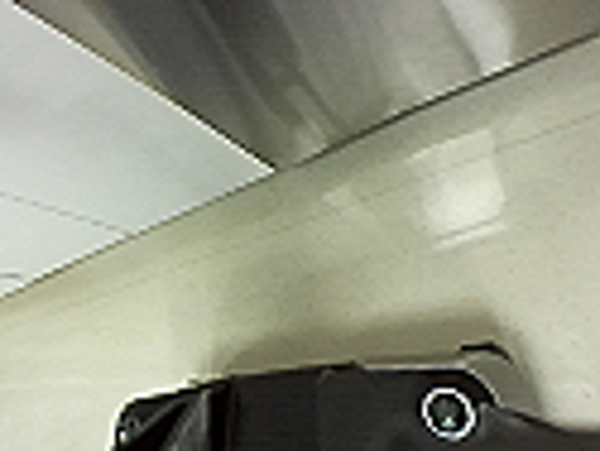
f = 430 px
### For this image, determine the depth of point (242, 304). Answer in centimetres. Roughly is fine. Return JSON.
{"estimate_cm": 104}

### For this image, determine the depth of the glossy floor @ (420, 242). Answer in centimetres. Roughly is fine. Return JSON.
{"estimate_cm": 87}

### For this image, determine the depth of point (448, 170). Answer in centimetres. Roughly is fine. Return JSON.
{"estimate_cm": 88}

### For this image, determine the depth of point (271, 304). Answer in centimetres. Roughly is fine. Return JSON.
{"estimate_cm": 100}

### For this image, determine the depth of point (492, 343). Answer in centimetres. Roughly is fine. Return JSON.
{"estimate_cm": 64}

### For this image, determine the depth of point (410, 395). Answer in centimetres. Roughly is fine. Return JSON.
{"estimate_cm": 53}

